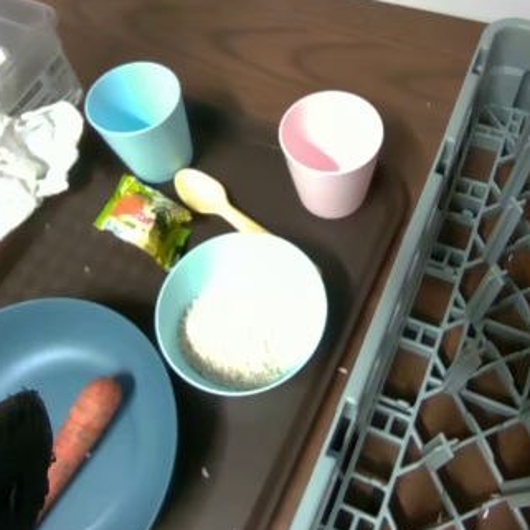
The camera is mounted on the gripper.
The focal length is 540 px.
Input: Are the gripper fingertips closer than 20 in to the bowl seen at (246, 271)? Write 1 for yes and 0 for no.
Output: 1
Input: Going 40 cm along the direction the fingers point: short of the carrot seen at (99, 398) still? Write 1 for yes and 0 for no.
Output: 0
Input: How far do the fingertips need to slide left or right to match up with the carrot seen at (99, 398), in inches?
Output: 5.6 in to the left
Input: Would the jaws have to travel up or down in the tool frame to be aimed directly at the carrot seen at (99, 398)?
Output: down
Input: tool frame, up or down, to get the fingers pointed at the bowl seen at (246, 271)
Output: down
